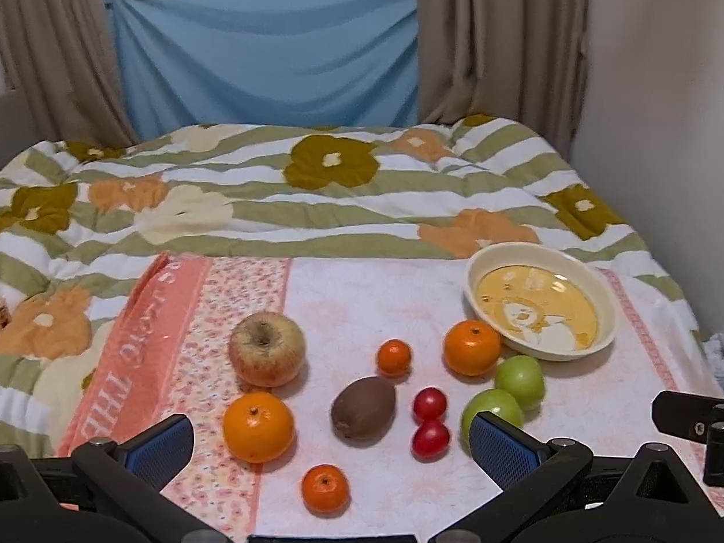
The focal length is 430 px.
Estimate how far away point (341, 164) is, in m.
1.082
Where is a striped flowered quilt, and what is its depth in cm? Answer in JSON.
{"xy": [80, 216], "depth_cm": 97.7}
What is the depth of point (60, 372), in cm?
66.2
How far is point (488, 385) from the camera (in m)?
0.411
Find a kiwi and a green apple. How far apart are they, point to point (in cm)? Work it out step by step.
Kiwi: at (362, 409), depth: about 35.7 cm
Green apple: at (519, 376), depth: about 36.2 cm
Difference across the image: about 14.6 cm
Depth difference = 36.2 - 35.7 = 0.5 cm
Straight-line distance = sqrt(difference across the image^2 + depth difference^2) = sqrt(14.6^2 + 0.5^2) = 14.6 cm
